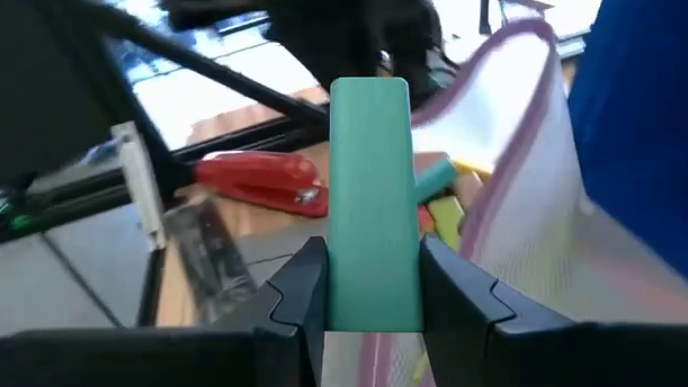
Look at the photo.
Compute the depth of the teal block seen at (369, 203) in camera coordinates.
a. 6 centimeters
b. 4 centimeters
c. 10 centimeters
c. 10 centimeters

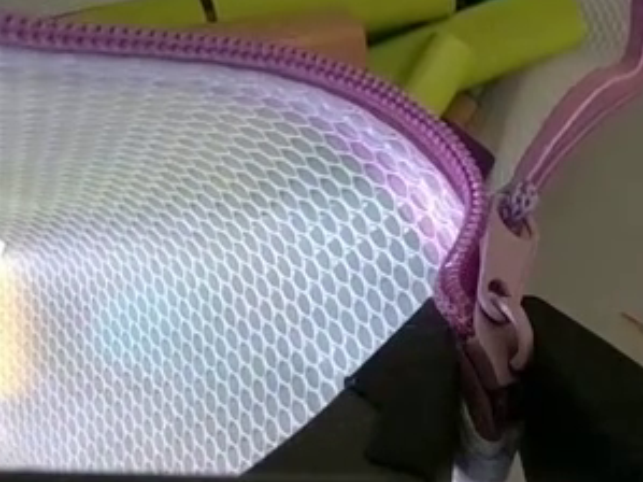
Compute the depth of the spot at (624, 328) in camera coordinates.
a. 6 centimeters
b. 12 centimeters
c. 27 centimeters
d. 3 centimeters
c. 27 centimeters

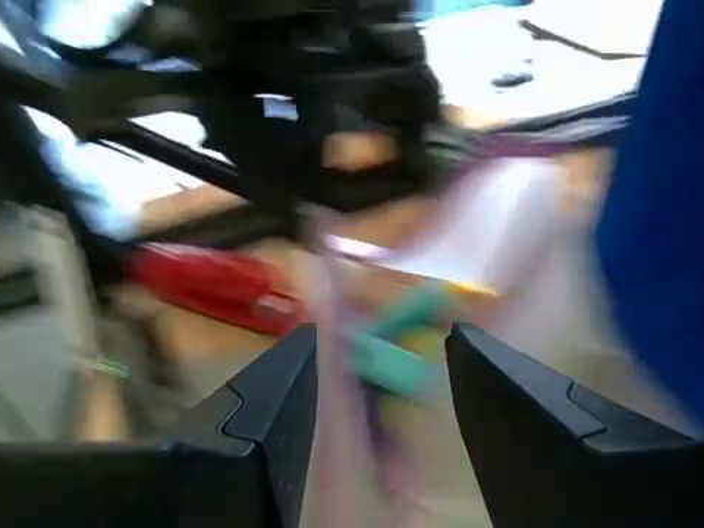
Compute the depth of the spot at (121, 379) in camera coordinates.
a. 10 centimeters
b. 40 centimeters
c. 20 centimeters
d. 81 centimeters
b. 40 centimeters

